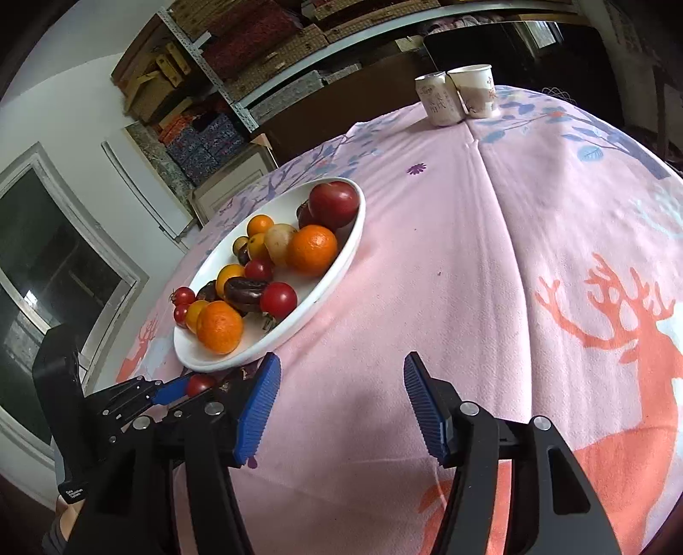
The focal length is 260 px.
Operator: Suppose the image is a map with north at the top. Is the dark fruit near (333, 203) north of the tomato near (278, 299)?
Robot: Yes.
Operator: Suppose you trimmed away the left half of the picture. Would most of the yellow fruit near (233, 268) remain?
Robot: No.
